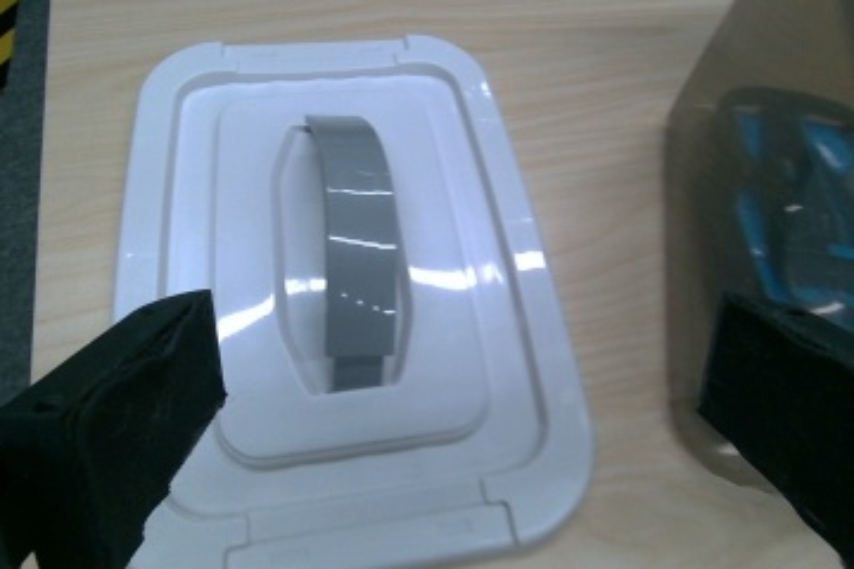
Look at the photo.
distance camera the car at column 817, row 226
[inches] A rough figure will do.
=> 7 in.
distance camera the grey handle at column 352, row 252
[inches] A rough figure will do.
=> 7 in.
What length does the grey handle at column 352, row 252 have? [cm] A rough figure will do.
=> 10 cm.
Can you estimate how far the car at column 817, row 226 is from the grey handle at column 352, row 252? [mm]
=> 159 mm.
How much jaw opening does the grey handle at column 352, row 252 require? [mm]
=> 24 mm.
